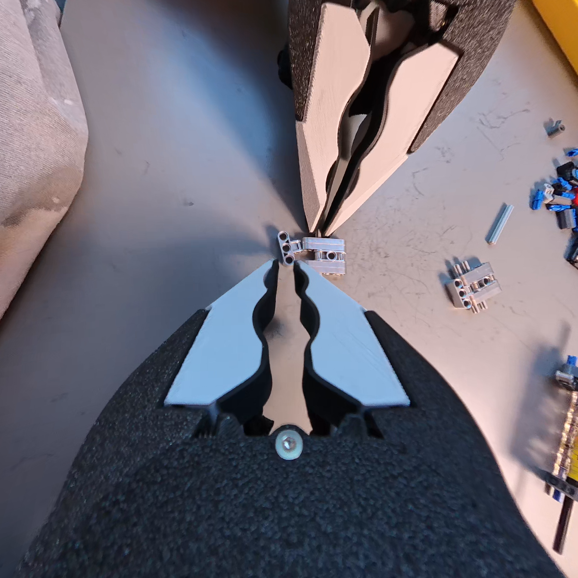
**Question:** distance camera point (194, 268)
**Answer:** 155mm

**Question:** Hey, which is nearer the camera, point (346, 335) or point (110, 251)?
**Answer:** point (346, 335)

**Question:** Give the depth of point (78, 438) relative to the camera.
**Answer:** 135mm

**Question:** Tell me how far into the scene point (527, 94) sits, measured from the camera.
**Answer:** 219mm

